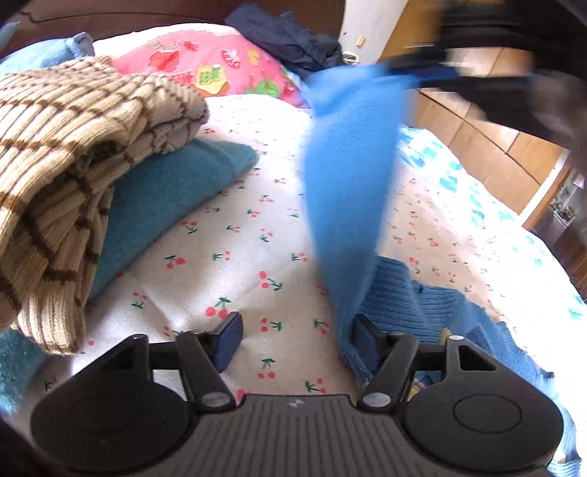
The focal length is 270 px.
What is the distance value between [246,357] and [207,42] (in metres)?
0.512

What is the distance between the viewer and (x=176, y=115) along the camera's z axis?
5.43 inches

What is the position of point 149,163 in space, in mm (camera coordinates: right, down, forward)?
(-96, -60, 154)

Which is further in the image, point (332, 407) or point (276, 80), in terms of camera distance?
point (276, 80)

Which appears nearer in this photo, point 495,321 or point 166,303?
point 166,303

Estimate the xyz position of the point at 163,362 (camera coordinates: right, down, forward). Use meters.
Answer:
(-0.048, 0.039, 0.085)

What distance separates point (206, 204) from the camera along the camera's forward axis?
0.228 metres

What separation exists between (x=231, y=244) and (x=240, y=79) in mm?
377

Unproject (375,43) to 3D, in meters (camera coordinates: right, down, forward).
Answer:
(0.623, -1.637, 1.587)

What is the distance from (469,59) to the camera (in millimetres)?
1355

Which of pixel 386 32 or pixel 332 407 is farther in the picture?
pixel 386 32

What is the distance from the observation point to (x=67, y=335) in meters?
0.070

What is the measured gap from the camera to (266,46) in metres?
0.494

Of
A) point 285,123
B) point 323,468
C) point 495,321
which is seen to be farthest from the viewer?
point 285,123

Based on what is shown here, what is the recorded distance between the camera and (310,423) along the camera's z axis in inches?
2.04

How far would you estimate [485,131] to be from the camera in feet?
5.137

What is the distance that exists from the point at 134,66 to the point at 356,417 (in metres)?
0.454

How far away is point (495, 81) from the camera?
10.8cm

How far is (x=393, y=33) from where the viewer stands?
1.595 meters

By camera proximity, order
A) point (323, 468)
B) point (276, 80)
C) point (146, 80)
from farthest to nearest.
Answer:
point (276, 80), point (146, 80), point (323, 468)

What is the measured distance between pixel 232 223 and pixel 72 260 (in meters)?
0.141

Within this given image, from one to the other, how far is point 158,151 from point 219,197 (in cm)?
8.8

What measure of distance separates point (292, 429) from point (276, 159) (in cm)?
29.3
